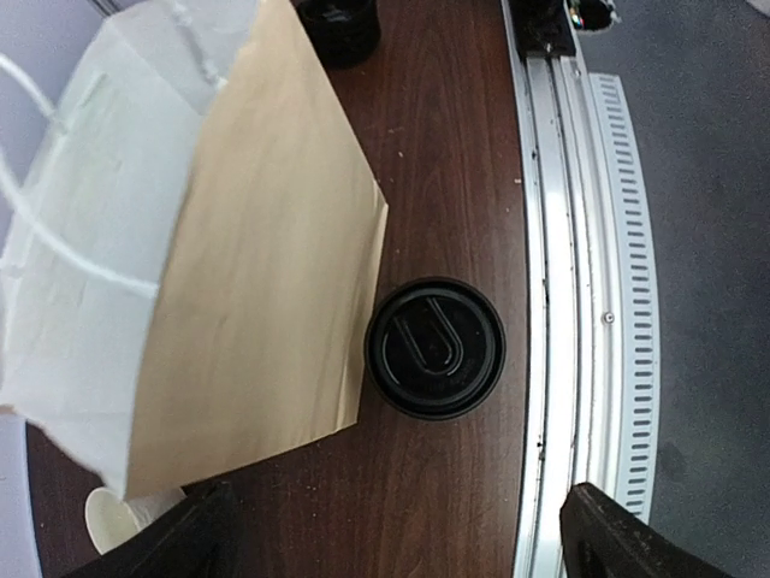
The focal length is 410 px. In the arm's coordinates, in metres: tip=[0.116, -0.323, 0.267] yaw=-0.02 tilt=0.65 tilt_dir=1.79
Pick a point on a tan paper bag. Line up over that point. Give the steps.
Tan paper bag: pixel (249, 372)
Where the gripper would land: (451, 420)
Error right in the picture: about -0.073 m
Error up in the picture: about 0.036 m
Picture right, in the arm's axes = (cos(yaw), sin(yaw)) = (cos(-0.02), sin(-0.02)) = (1.000, -0.020)
Picture up, in the arm's axes = (-sin(yaw), cos(yaw)) = (0.020, 1.000)
Move = error right * picture right + error up * picture up = -0.073 * (1.000, -0.020) + 0.036 * (0.020, 1.000) = (-0.072, 0.037) m
Target = tip + move = (0.116, -0.323) + (-0.072, 0.037) = (0.044, -0.286) m
Length of the move = sqrt((-0.072)^2 + 0.037^2) = 0.081 m
Lined up before moving (within 0.02 m)? 0.081 >= 0.02, so no
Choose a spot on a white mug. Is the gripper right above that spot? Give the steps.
White mug: pixel (116, 520)
Where the gripper would land: (451, 420)
Error right in the picture: about -0.347 m
Error up in the picture: about -0.139 m
Picture right, in the arm's axes = (cos(yaw), sin(yaw)) = (cos(-0.02), sin(-0.02)) = (1.000, -0.020)
Picture up, in the arm's axes = (-sin(yaw), cos(yaw)) = (0.020, 1.000)
Move = error right * picture right + error up * picture up = -0.347 * (1.000, -0.020) + (-0.139) * (0.020, 1.000) = (-0.350, -0.132) m
Target = tip + move = (0.116, -0.323) + (-0.350, -0.132) = (-0.234, -0.455) m
Length of the move = sqrt((-0.350)^2 + (-0.132)^2) = 0.374 m
Lined up (within 0.02 m)? 0.374 >= 0.02, so no
